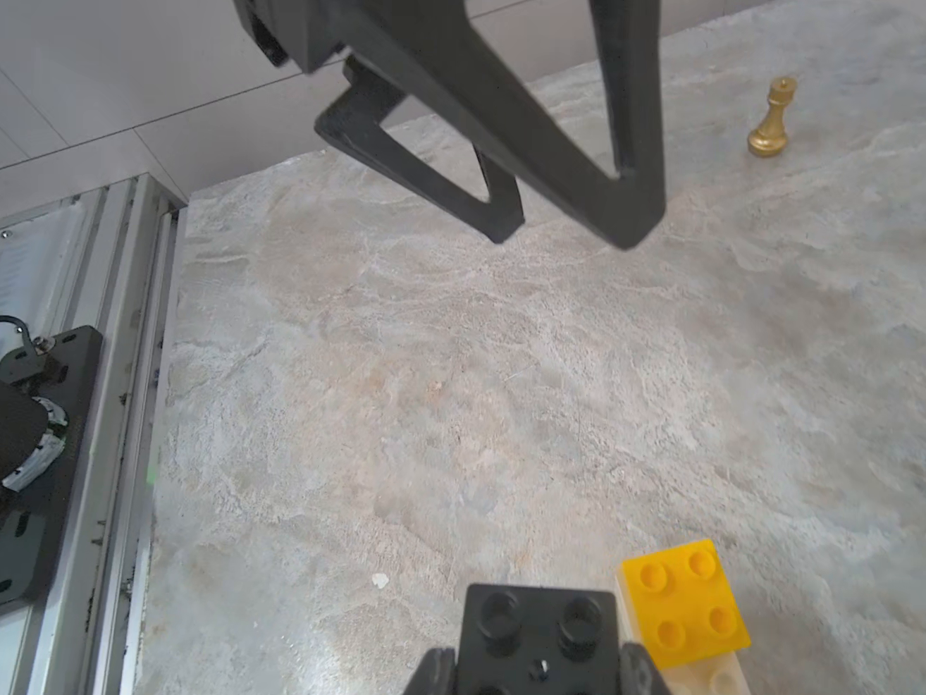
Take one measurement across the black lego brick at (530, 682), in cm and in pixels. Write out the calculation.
True size ~ 2.8 cm
Edge pixels: (456, 677), (617, 688)
Size in the image = sqrt((617 - 456)**2 + (688 - 677)**2) = 161 px
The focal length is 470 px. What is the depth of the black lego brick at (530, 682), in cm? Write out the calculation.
Depth = focal length * true size / size in the image = 470 * 2.8 / 161 = 8.2 cm
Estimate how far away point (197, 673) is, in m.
0.24
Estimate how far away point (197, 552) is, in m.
0.27
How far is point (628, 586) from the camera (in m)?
0.15
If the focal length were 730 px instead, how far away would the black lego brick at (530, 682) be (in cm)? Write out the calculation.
Depth = focal length * true size / size in the image = 730 * 2.8 / 161 = 12.7 cm
